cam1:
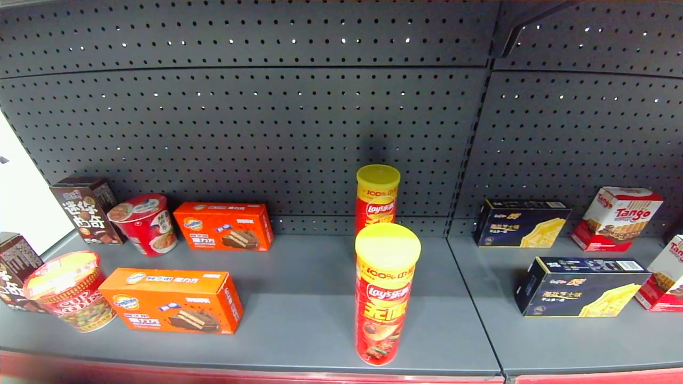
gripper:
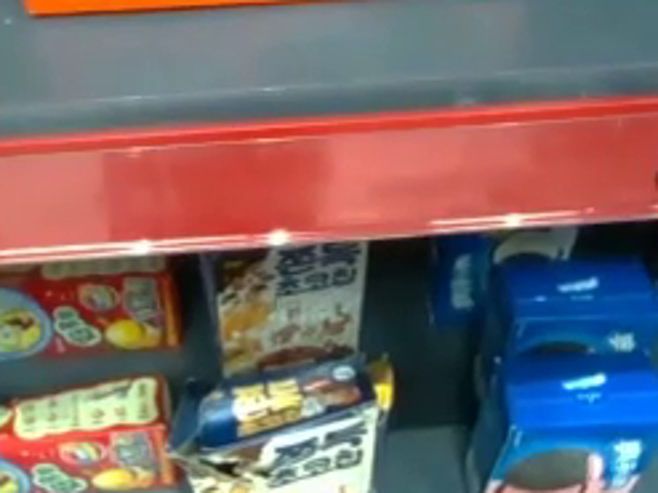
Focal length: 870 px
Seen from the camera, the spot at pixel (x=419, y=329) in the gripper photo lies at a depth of 71 cm.
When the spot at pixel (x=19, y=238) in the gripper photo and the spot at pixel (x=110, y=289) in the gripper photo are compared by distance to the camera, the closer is the spot at pixel (x=19, y=238) in the gripper photo.
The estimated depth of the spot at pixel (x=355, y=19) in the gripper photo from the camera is 30 cm.
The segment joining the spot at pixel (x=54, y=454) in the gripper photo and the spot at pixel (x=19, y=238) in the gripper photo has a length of 34 cm.
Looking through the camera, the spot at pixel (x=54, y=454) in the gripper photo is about 56 cm away.
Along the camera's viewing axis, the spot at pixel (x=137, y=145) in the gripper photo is 26 cm out.
